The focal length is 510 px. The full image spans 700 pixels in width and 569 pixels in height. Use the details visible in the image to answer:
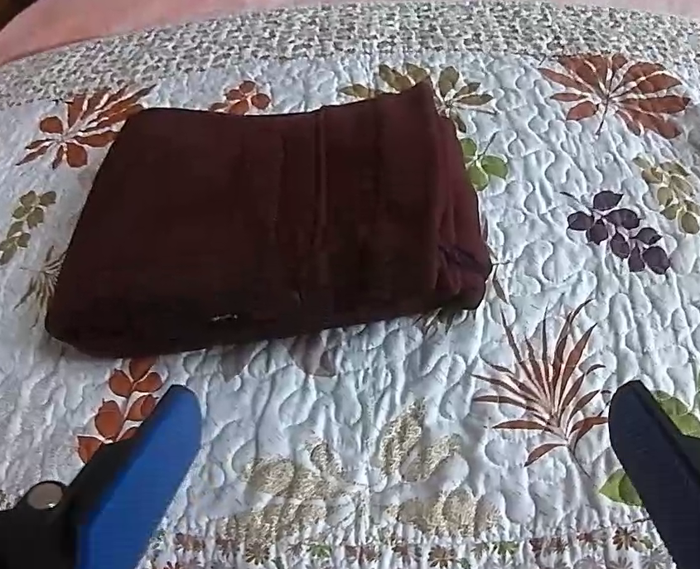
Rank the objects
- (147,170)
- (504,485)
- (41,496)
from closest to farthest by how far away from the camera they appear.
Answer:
(41,496), (504,485), (147,170)

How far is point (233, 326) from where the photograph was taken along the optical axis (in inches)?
11.98

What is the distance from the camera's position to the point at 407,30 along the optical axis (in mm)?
561

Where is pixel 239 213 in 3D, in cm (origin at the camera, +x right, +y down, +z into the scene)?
(-7.4, -4.6, 33.0)

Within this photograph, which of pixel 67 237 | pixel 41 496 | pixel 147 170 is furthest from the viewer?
pixel 67 237

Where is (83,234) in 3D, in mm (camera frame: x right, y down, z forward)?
(-201, -33, 342)

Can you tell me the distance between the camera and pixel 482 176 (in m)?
0.403

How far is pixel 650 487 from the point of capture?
0.292 feet

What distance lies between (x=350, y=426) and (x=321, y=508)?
5.4 centimetres

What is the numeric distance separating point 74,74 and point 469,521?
0.718 metres

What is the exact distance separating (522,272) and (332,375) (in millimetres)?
150

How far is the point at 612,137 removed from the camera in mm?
412

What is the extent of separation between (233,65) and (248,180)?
0.280 m

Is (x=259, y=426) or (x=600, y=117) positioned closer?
(x=259, y=426)

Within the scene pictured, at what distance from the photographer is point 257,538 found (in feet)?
0.846

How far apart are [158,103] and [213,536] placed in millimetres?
453

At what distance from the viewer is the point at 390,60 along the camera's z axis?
0.519 metres

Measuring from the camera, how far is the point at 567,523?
0.240m

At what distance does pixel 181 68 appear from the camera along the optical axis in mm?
562

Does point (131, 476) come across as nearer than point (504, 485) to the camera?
Yes

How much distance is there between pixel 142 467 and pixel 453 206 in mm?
257

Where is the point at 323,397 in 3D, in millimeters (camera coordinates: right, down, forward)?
(-17, 70, 312)
